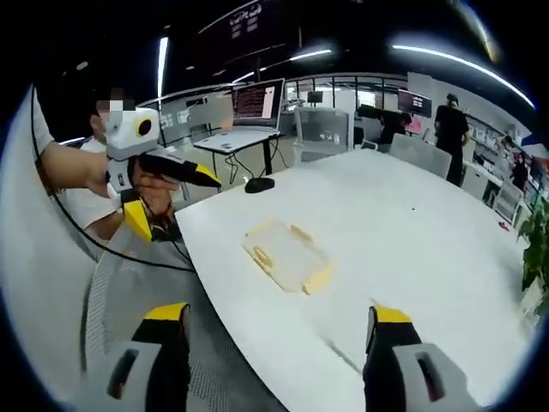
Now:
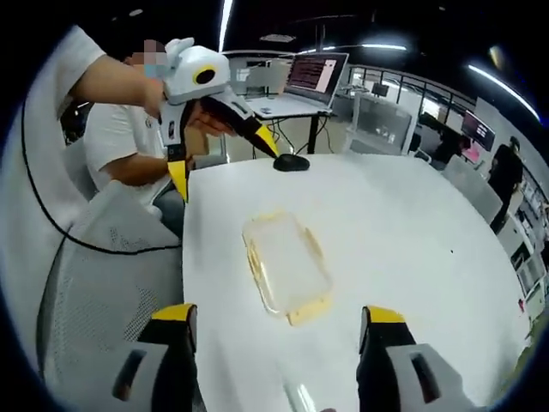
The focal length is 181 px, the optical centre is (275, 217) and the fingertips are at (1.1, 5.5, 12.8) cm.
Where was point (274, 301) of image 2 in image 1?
[288, 282]
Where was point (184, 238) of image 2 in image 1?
[193, 262]
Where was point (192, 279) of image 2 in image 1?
[214, 289]
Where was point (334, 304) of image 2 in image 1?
[337, 271]
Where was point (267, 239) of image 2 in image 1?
[265, 243]
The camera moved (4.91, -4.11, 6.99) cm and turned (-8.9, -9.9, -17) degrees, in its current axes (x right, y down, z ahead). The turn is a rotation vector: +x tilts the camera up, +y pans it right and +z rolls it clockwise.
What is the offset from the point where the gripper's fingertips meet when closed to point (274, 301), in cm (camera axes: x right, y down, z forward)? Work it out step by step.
In image 1: (288, 282)
Lens distortion: too large to triangulate
Depth ≈ 23.4 cm
Right of the camera ≈ 0.0 cm
Down from the camera ≈ 11.8 cm
Offset = (right, down, depth) - fingertips = (0.0, 11.8, 23.4) - (1.1, 5.5, 12.8) = (-1.1, 6.3, 10.6) cm
Would closing now pinch that exact spot? no
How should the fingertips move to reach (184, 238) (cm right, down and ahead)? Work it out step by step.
In image 1: (193, 262)
Lens distortion: small
Corrected for the turn = (193, 262) rotated by (8.9, 9.9, 17) degrees = (224, 212)
Parallax in x = 224 - 184 = 40 px
Pixels from centre = 224 - 275 = -51 px
Depth = (focal length * move right - pixels from centre * move ahead) / parallax = (181 * 4.91 - (-51) * 6.99) / 40 = (888.71 - (-356.49)) / 40 = 1245.2 / 40 = 31.1 cm
Right of the camera ≈ -17.3 cm
Down from the camera ≈ 3.9 cm
Offset = (right, down, depth) - fingertips = (-17.3, 3.9, 31.1) - (1.1, 5.5, 12.8) = (-18.4, -1.6, 18.3) cm
Would closing now pinch that exact spot? no
